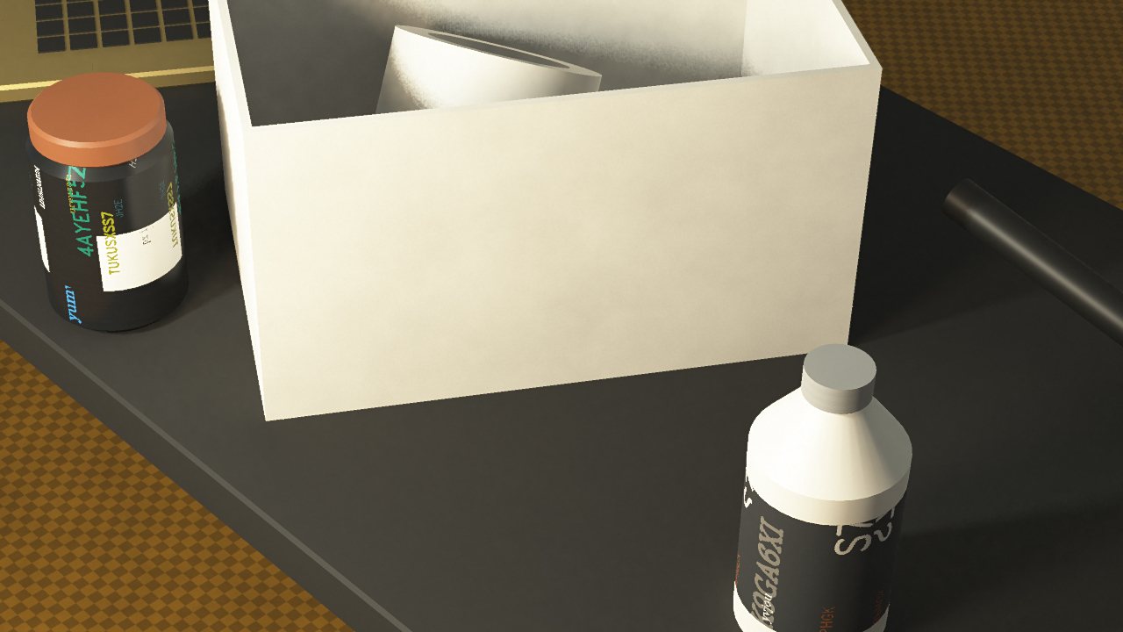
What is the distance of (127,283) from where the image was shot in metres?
1.15

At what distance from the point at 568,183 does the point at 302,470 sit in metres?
0.19

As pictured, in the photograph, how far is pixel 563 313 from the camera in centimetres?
112.2

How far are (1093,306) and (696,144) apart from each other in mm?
219

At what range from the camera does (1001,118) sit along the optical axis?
2.52 m

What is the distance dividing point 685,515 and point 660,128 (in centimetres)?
18.3

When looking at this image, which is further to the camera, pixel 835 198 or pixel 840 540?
pixel 835 198

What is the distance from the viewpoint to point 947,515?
108.0 centimetres

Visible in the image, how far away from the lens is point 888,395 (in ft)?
3.77

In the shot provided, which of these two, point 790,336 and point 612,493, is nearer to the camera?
point 612,493

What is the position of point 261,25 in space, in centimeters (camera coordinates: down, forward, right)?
(-15.4, 121.1, -15.9)

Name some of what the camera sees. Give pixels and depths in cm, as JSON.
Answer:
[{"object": "jar", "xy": [107, 201], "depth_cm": 111.7}]

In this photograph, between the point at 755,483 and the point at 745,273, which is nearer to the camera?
the point at 755,483

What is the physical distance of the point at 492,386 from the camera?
1.14m

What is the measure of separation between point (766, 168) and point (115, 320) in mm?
341

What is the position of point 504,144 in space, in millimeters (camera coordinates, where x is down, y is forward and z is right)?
(-79, 1052, -26)

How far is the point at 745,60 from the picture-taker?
128.5cm

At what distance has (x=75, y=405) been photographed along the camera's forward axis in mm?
2115
